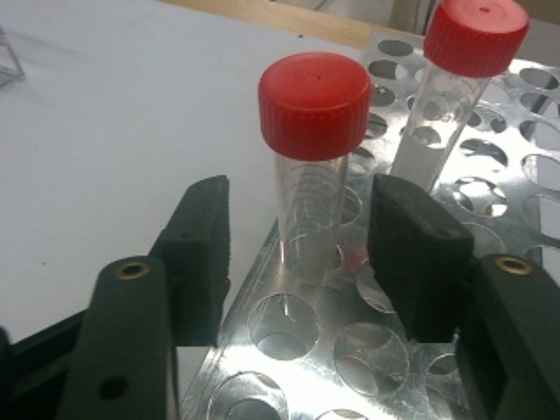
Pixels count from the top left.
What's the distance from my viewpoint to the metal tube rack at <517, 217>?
12.8 cm
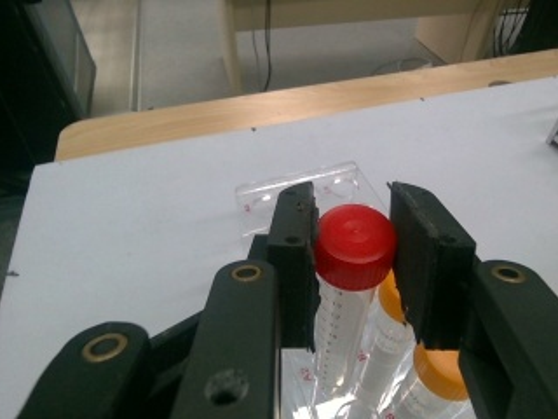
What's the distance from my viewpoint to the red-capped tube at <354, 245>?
9.4 cm
